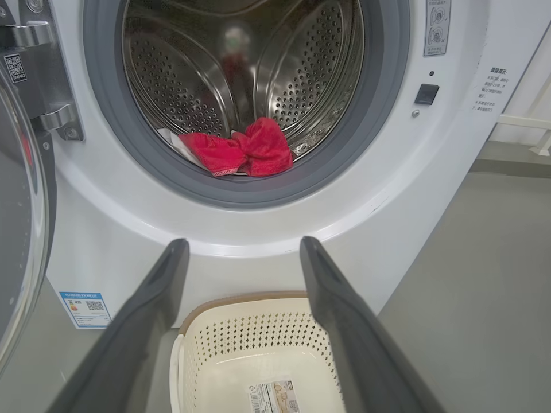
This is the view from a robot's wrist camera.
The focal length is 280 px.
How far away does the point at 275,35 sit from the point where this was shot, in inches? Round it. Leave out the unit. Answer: 23
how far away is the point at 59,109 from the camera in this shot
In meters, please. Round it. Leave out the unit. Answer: 0.27
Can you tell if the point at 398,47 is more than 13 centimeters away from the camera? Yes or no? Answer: yes
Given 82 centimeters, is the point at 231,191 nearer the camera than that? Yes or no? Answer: yes
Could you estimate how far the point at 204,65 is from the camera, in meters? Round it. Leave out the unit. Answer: 0.60
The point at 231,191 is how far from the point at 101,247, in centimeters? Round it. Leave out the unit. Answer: 20
